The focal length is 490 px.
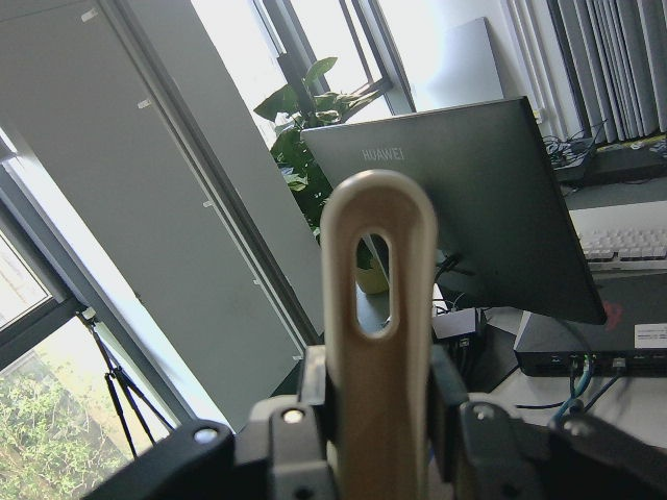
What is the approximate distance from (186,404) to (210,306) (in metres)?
0.50

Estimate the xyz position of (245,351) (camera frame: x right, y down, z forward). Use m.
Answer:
(-0.401, 0.430, 2.033)

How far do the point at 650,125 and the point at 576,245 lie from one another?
8.564 ft

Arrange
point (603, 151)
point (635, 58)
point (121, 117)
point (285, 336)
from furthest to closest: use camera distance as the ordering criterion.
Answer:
point (603, 151), point (635, 58), point (285, 336), point (121, 117)

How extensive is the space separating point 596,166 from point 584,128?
0.23 m

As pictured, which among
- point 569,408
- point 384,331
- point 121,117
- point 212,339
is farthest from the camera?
point 212,339

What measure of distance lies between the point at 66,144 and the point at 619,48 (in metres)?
2.57

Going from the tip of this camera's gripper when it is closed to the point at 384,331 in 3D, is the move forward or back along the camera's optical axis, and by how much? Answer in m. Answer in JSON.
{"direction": "back", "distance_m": 0.020}

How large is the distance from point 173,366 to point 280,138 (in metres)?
1.14

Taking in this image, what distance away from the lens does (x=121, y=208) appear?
5.449 feet

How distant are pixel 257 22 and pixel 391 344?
8.401 ft

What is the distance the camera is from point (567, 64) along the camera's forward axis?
2658mm

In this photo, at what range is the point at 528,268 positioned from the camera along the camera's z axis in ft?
2.07

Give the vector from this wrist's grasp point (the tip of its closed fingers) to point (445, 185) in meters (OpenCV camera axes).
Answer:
(0.126, -0.122, 0.486)

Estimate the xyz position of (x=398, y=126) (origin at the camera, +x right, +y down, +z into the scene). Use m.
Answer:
(0.075, -0.161, 0.643)

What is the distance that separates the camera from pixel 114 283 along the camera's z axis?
173.8 centimetres

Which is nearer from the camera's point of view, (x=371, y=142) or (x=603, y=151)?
(x=371, y=142)

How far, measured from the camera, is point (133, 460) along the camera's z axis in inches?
3.69

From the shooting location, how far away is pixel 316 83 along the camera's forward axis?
2593mm

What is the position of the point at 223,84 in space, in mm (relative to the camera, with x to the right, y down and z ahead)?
(-467, -649, 1928)

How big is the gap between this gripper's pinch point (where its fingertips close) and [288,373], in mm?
2121

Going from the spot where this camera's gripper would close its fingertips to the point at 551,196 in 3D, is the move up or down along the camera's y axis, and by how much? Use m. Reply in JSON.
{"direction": "up", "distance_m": 0.095}

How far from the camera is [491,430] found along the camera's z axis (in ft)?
0.33

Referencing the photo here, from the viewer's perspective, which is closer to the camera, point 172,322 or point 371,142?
point 371,142

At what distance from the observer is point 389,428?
138 mm

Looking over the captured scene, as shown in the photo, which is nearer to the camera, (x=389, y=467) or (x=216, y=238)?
(x=389, y=467)

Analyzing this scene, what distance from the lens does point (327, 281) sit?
0.437 ft
